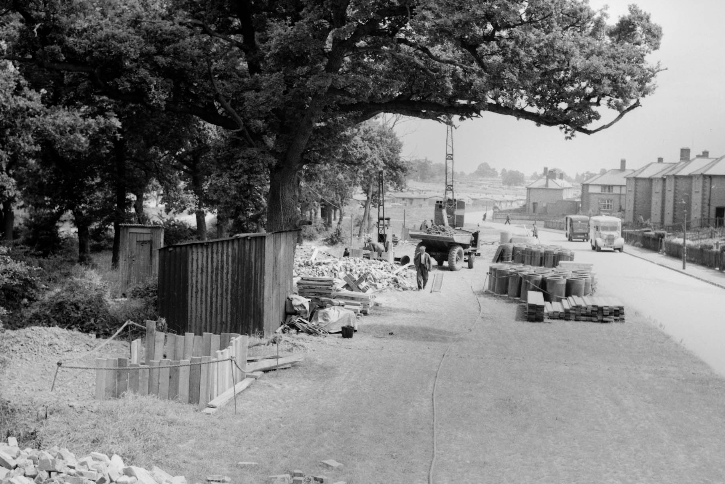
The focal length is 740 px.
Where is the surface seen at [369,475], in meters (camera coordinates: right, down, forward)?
(0.09, 2.94, 9.33)

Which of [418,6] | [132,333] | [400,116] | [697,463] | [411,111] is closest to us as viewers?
[697,463]

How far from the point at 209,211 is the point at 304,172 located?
828 cm

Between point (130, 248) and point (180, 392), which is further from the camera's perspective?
point (130, 248)

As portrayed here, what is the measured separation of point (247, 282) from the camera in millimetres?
17588

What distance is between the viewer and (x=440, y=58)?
22462mm

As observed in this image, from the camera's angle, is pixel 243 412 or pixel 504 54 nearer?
pixel 243 412

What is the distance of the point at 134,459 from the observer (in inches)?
345

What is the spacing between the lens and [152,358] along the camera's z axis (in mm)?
13583

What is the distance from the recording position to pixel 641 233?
66413mm

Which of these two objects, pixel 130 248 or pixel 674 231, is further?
pixel 674 231

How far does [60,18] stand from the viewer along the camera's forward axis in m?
24.5

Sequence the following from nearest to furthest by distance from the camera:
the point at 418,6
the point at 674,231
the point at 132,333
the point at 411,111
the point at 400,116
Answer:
the point at 132,333
the point at 418,6
the point at 411,111
the point at 400,116
the point at 674,231

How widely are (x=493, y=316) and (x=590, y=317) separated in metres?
2.97

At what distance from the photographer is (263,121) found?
24.5m

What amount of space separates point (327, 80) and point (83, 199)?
48.1ft

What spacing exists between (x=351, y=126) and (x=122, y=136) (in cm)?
1002

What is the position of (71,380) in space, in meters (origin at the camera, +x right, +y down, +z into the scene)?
(-5.11, 2.44, 12.99)

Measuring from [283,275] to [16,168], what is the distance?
13.1m

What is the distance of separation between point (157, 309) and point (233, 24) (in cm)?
1369

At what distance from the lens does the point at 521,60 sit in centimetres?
1991

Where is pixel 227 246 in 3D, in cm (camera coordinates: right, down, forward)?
(-319, 11, 1746)

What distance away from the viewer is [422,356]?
16.9m
